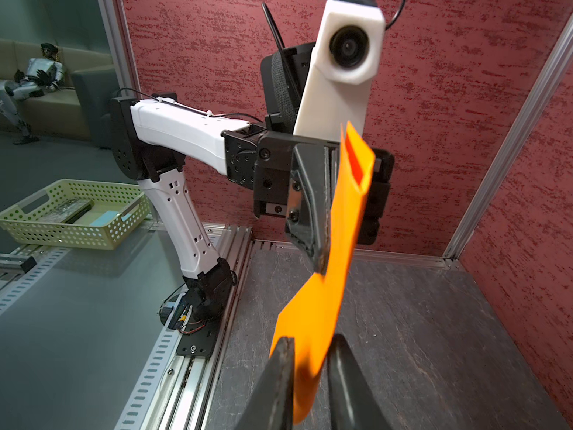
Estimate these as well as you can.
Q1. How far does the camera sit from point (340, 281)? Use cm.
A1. 7.1 centimeters

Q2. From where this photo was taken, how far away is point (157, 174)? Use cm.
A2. 42.6 centimeters

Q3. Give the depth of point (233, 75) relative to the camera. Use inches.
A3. 24.2 inches

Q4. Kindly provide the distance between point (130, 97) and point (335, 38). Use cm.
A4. 34.8 centimeters

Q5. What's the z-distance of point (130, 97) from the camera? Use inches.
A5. 14.5 inches

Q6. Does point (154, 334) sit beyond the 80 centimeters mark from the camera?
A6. no

